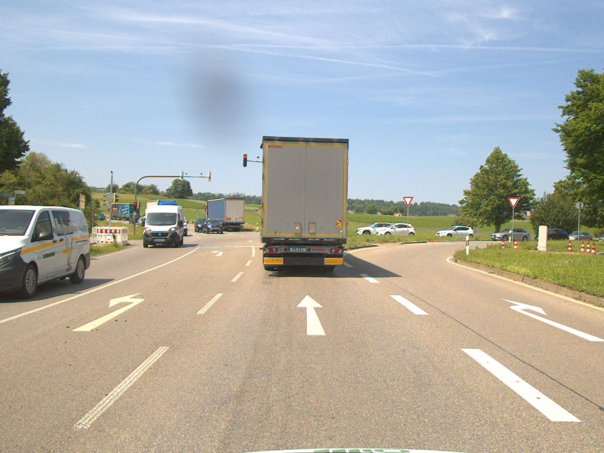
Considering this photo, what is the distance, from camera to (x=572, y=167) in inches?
1323

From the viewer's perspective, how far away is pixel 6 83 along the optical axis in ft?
81.8

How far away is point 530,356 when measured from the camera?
290 inches

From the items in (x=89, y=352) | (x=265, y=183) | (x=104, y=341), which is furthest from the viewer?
(x=265, y=183)

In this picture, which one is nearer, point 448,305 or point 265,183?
point 448,305

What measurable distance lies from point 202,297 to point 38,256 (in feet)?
11.4

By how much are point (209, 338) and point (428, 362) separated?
2982mm

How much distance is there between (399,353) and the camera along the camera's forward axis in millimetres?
7436

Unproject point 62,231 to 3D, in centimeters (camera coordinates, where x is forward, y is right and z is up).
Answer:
(1450, -559, -12)

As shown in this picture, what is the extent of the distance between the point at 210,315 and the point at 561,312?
21.2ft

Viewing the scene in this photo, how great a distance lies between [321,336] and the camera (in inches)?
335

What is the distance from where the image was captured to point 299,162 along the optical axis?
694 inches

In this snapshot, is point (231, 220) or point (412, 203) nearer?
point (412, 203)

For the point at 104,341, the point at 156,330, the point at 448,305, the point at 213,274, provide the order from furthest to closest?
the point at 213,274 > the point at 448,305 > the point at 156,330 > the point at 104,341

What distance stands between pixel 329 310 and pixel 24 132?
57.8 feet

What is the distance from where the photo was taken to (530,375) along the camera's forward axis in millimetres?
6422

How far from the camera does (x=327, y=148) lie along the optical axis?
1765 centimetres

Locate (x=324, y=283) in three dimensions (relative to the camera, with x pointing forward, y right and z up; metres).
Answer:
(16.31, 0.60, -1.46)

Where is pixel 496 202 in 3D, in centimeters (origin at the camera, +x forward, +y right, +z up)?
(7241, 2337, 271)

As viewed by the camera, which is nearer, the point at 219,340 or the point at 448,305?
the point at 219,340

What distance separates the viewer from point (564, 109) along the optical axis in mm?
32650

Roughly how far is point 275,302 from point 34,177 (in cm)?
5032

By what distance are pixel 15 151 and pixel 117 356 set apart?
18926mm
